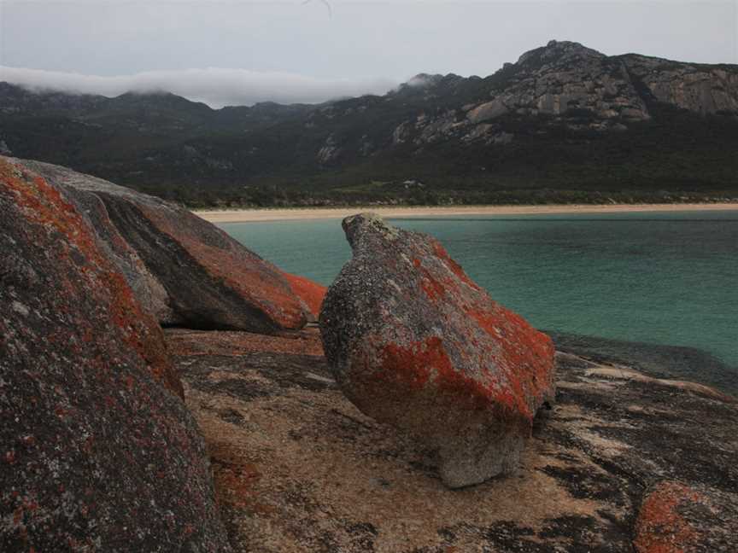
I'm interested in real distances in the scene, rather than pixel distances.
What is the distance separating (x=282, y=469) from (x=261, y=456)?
0.36m

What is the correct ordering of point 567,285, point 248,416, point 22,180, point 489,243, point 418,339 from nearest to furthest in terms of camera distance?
point 22,180, point 418,339, point 248,416, point 567,285, point 489,243

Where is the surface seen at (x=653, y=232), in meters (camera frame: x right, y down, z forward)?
(32.30, -4.99, 58.66)

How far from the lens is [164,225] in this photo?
42.1 feet

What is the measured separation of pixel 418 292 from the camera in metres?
6.89

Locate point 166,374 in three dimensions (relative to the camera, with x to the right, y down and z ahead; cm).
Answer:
(-207, 100, 529)

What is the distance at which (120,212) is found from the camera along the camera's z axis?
12.4 metres

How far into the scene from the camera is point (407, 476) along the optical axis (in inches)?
265

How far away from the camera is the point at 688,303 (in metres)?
25.2

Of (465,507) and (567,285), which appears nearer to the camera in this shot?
(465,507)

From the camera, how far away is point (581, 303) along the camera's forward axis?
2559 cm

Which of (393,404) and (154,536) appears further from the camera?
(393,404)

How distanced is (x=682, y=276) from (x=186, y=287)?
31.2m

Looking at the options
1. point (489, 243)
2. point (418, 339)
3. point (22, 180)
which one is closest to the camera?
point (22, 180)

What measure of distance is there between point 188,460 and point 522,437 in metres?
4.53

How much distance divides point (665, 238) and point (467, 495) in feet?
181

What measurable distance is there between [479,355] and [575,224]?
69.5 meters

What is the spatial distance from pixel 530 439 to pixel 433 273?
9.97 feet

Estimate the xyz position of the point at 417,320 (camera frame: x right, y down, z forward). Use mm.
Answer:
(593, 540, 6352)

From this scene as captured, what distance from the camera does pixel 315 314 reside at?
51.5ft

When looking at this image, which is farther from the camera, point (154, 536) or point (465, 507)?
point (465, 507)

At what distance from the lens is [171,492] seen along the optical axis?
410cm

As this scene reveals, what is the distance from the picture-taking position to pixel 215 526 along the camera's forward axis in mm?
4406
